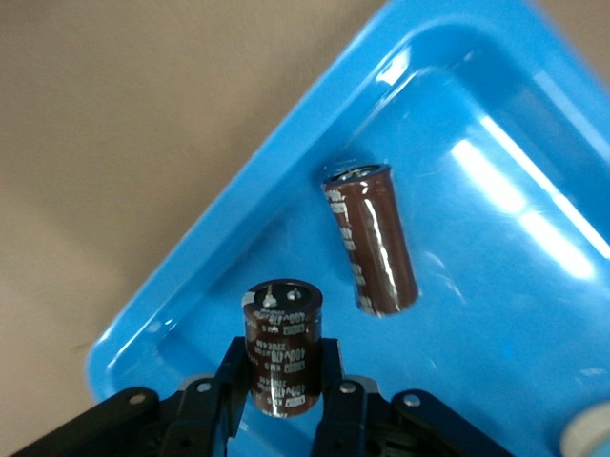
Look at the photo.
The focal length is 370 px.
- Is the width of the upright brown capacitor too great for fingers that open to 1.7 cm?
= yes
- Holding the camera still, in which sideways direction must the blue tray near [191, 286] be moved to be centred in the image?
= right
